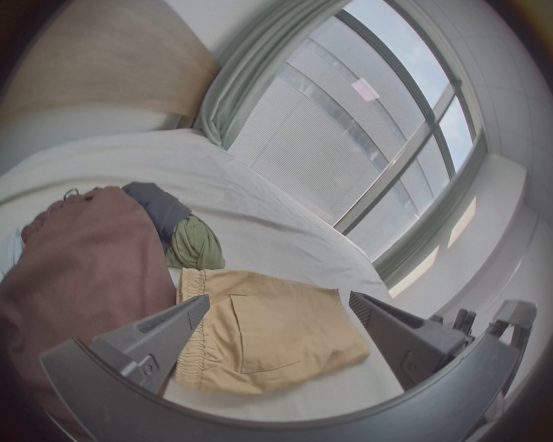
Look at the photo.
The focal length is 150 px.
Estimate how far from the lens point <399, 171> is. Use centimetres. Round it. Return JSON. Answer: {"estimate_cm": 111}
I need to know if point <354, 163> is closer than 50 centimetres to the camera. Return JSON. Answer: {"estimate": false}
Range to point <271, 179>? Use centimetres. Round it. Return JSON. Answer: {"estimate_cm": 126}
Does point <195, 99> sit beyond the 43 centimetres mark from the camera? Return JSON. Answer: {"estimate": true}
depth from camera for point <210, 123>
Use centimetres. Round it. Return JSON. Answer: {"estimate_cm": 82}
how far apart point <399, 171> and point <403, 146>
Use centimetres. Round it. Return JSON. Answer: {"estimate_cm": 31}
